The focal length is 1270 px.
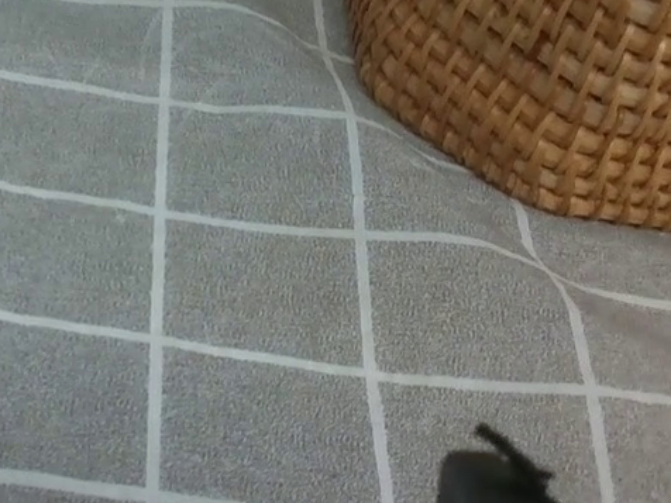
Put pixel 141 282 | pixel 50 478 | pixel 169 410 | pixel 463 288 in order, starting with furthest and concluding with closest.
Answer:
1. pixel 463 288
2. pixel 141 282
3. pixel 169 410
4. pixel 50 478

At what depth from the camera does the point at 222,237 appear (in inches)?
11.56

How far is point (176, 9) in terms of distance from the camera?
0.345 m

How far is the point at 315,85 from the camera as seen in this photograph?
1.114 ft

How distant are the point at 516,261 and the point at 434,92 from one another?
0.052 meters

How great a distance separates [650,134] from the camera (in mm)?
325

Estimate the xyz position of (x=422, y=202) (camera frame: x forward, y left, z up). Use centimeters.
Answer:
(32.1, -2.1, 1.2)

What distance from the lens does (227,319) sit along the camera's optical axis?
0.908ft

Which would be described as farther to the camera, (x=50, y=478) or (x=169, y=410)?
(x=169, y=410)

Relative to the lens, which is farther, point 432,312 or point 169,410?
point 432,312

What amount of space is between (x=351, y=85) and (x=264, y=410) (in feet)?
0.387

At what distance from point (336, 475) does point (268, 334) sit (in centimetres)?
3.6

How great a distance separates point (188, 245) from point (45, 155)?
4.1cm

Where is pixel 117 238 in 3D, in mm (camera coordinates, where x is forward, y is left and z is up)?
(282, 49, 3)

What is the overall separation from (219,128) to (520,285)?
0.269 feet

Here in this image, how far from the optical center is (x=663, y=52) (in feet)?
1.012

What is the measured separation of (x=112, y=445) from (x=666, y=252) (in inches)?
6.51

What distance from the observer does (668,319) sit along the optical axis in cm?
32.6

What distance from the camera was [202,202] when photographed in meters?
0.300

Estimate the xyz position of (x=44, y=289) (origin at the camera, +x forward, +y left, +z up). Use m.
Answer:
(0.265, 0.061, -0.008)

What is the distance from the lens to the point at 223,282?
28.4 centimetres

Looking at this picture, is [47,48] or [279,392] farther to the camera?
[47,48]

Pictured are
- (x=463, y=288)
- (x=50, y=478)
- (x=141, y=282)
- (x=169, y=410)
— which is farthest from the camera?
(x=463, y=288)
